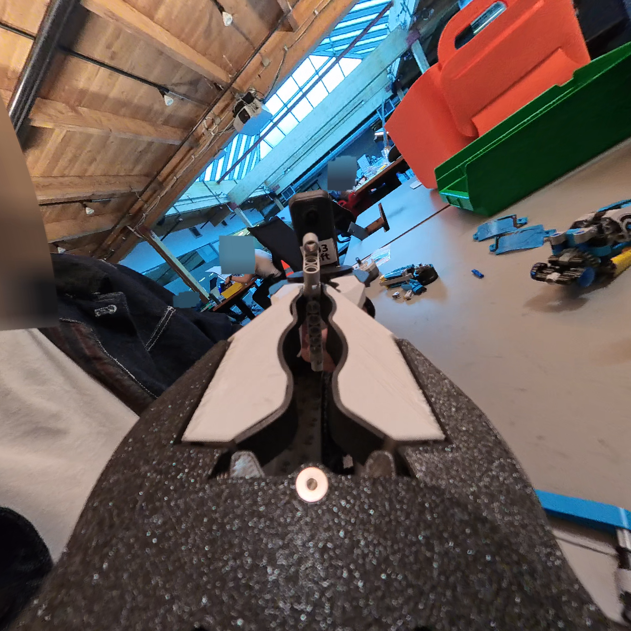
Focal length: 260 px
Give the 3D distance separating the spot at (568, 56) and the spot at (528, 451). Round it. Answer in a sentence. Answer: They're about 79 cm apart.
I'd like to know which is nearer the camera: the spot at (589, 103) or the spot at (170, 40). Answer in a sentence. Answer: That would be the spot at (589, 103).
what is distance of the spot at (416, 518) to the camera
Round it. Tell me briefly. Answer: Depth: 5 cm.
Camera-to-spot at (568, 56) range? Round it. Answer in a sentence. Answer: It's 52 cm away.
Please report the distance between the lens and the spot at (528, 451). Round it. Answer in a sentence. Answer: That's 16 cm.
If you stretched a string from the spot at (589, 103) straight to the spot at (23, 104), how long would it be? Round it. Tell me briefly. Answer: approx 371 cm
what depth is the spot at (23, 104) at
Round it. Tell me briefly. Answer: Roughly 224 cm from the viewpoint.
